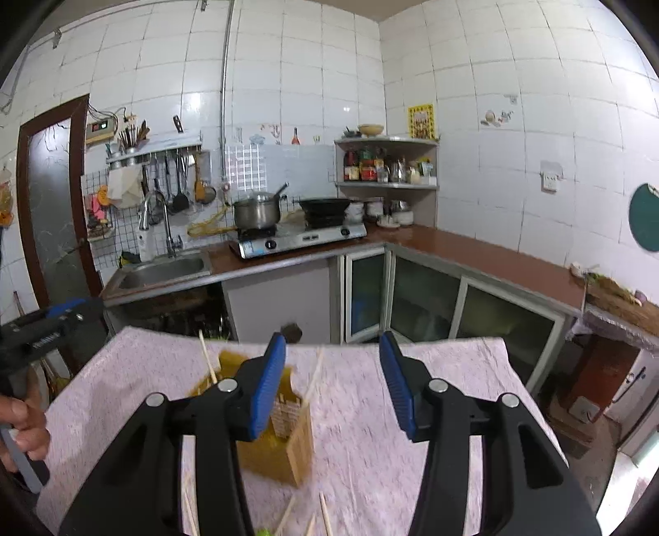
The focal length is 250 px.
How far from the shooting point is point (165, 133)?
1086 millimetres

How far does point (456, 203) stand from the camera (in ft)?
5.092

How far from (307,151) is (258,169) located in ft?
1.225

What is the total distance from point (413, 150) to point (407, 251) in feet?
2.913

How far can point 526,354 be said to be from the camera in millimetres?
803

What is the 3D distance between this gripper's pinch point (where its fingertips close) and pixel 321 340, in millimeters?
1425

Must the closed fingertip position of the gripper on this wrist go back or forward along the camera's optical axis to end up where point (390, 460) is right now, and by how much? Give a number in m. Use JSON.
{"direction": "forward", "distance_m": 0.165}

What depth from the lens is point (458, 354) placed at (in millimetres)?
508

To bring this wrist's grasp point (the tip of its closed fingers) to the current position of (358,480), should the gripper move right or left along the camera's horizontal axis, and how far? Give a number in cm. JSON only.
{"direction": "right", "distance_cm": 3.8}

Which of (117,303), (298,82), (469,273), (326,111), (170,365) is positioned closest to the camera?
(170,365)

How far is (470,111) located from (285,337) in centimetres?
182.3

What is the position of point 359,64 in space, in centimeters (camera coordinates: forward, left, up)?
(156.8, -23.8, 170.3)

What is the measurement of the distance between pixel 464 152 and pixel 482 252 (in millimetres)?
714

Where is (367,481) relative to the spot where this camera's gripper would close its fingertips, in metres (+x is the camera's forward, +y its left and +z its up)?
(0.134, -0.051, -0.261)

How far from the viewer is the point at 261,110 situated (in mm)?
1352

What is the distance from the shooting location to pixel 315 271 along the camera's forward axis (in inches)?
51.65

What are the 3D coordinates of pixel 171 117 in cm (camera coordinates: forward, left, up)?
(106.9, 93.6, 90.3)

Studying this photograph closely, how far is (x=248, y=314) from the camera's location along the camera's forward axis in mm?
1150

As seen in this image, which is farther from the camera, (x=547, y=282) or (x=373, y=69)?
(x=373, y=69)

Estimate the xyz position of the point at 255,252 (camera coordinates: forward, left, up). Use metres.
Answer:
(1.104, 0.338, 0.080)

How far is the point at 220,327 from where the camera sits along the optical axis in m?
1.337

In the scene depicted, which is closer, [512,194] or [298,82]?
[512,194]

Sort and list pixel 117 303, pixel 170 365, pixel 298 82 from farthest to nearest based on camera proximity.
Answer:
1. pixel 298 82
2. pixel 117 303
3. pixel 170 365

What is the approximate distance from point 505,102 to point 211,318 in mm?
2261

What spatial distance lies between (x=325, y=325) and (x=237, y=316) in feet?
1.829

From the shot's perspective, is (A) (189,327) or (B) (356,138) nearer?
(A) (189,327)

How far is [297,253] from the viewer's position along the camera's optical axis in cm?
120.3
